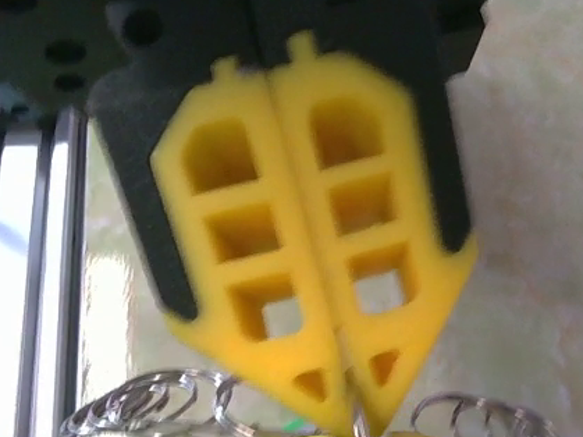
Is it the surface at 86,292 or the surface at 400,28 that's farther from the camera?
The surface at 86,292.

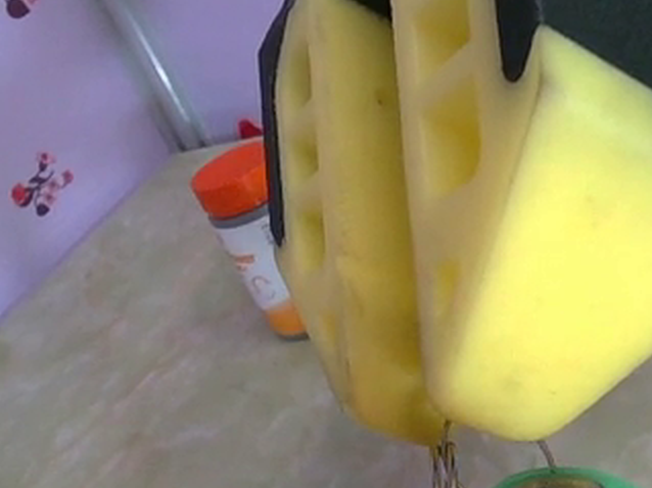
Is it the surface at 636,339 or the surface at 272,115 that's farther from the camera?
The surface at 272,115.

